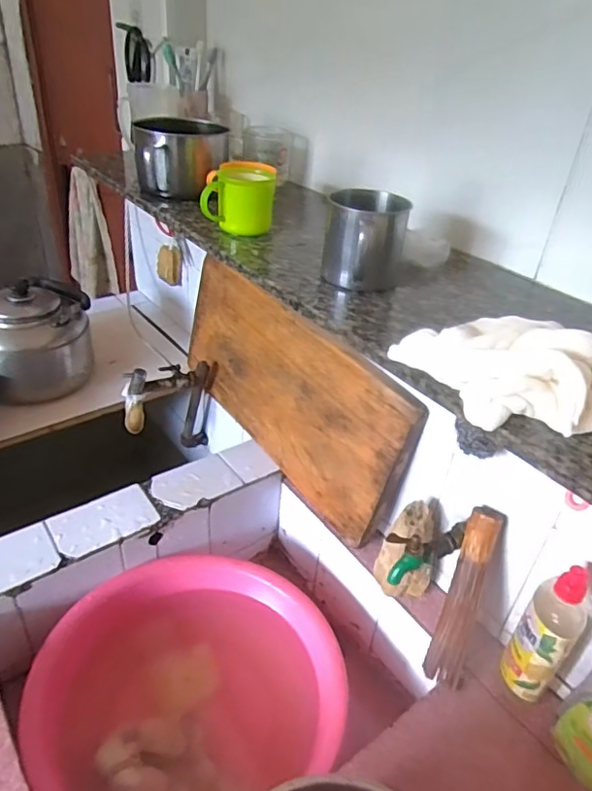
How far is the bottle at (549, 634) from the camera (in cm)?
65.4
